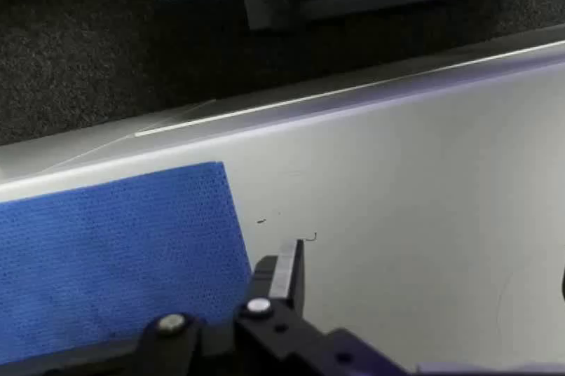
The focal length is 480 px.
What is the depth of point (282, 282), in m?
0.129
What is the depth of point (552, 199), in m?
0.329
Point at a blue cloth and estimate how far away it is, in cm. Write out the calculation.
Pixel: (71, 248)
Edge pixels: (46, 195), (85, 345)
Apparent size = √((85 - 46)² + (345 - 195)²) = 155 px
Actual size ≈ 11.3 cm
Distance = focal length · actual size / apparent size = 480 · 11.3 / 155 = 35.0 cm
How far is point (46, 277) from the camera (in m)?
0.331
